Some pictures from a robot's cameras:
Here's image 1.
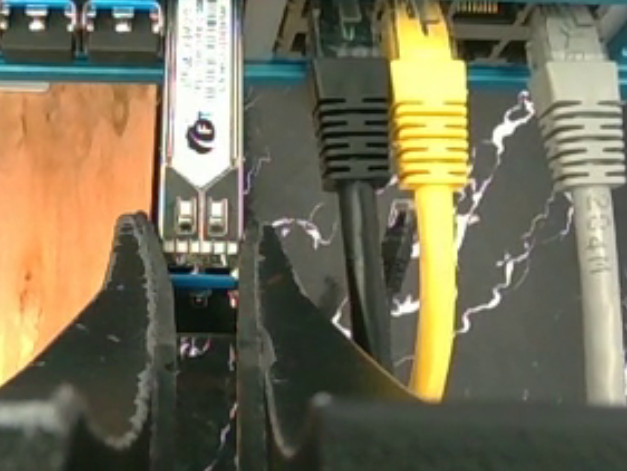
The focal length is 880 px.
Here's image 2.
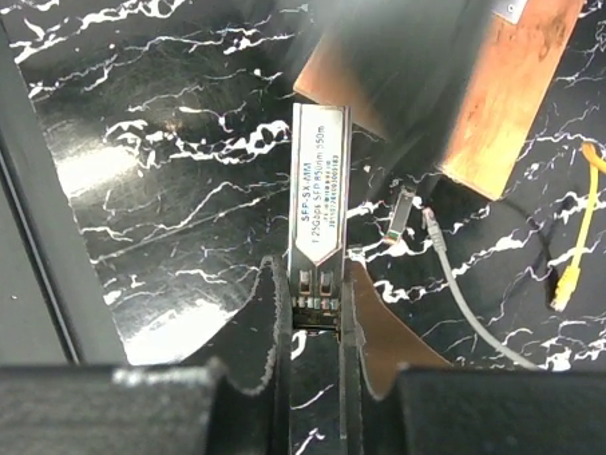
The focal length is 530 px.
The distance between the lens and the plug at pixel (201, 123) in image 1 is 14.1 cm.
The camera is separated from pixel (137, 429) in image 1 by 7.2 cm.
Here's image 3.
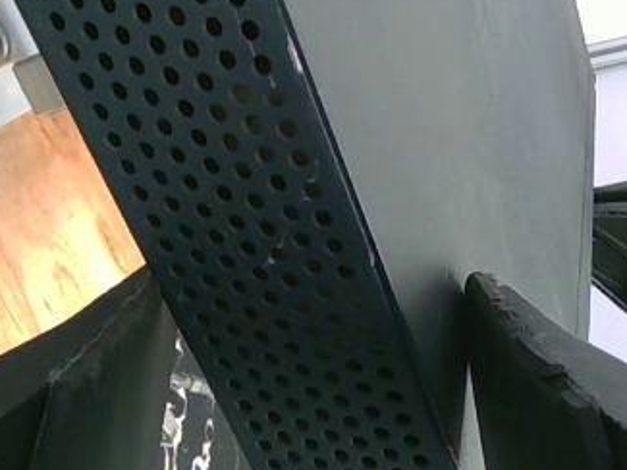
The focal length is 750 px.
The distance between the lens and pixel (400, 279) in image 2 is 48.4 cm.
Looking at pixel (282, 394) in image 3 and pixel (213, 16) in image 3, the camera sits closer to pixel (213, 16) in image 3.
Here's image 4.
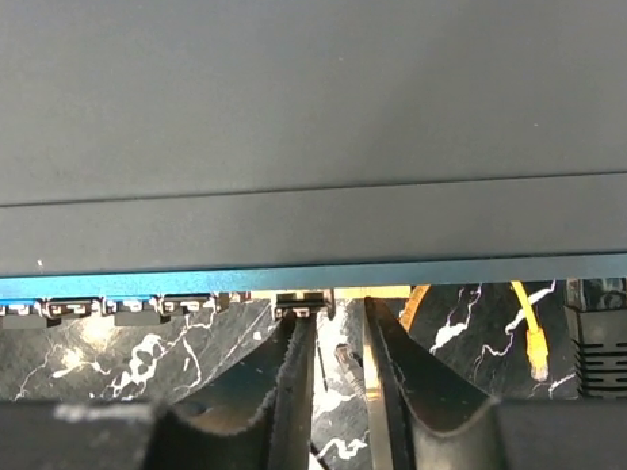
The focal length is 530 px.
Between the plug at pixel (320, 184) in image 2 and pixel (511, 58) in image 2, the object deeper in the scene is pixel (511, 58) in image 2.
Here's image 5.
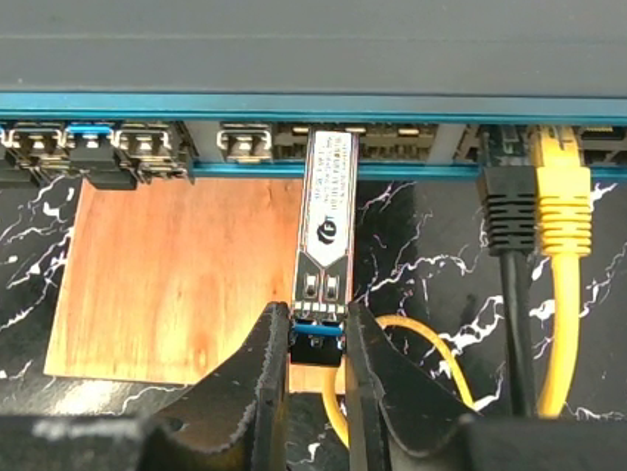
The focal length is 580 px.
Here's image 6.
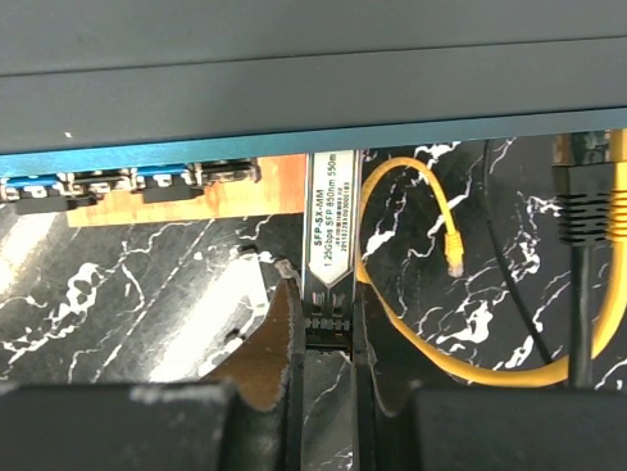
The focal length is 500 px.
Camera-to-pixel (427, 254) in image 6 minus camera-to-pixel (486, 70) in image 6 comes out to 34.0 cm.
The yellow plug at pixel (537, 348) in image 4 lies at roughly 39.9 cm from the camera.
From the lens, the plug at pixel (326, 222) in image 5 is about 13.7 cm away.
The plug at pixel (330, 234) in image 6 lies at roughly 12.5 cm from the camera.
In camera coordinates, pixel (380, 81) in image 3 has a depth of 12.8 cm.
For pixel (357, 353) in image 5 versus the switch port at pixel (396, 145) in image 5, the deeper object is the switch port at pixel (396, 145) in image 5.
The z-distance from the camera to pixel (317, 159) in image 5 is 14.2 cm.
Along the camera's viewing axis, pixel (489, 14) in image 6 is 10.8 cm out.
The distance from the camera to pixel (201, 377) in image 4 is 44.6 cm.
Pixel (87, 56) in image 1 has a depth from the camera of 14.7 cm.
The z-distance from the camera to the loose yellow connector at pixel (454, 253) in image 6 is 43.7 cm.
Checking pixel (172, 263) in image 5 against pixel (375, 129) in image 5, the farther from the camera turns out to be pixel (172, 263) in image 5.
